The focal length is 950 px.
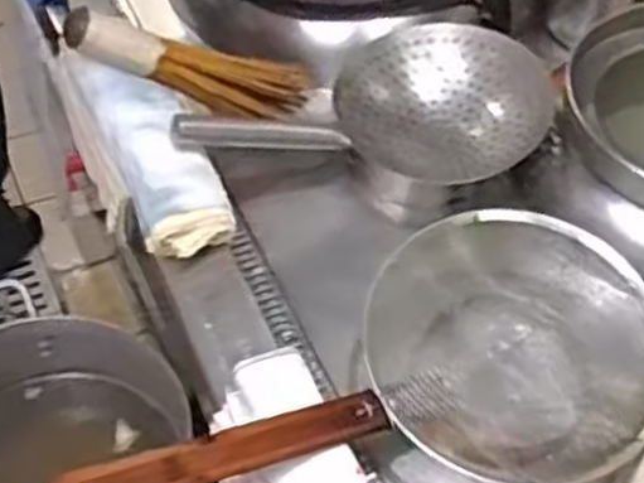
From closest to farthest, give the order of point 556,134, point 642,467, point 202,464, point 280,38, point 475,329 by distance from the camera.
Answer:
1. point 202,464
2. point 642,467
3. point 475,329
4. point 556,134
5. point 280,38

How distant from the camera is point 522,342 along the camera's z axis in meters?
0.97

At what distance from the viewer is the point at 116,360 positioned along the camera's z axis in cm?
113.7

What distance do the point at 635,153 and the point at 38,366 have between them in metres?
0.76

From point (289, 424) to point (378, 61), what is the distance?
53.1 centimetres

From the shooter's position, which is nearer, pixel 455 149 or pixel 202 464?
pixel 202 464

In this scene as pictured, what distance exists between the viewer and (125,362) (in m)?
1.14

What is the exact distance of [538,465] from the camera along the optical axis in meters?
0.90

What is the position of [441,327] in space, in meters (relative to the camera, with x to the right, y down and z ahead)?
(0.125, 0.090, 0.988)

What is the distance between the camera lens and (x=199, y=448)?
2.418ft

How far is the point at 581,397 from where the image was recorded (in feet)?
3.06

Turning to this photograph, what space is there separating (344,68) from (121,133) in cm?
29.5

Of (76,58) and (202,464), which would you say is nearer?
(202,464)

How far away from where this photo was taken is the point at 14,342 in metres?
1.08

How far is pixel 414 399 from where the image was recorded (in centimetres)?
86.9

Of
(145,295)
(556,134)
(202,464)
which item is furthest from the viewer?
(145,295)

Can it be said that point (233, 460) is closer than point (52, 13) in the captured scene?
Yes

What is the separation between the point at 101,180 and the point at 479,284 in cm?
43.4

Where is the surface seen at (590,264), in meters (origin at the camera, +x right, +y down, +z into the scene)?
(0.279, 0.024, 0.981)

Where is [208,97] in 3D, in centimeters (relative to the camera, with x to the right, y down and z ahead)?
(-13.0, -16.4, 108.6)

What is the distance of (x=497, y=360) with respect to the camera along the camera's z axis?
96.4 cm

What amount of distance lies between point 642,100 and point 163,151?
576 millimetres

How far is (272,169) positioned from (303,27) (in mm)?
195
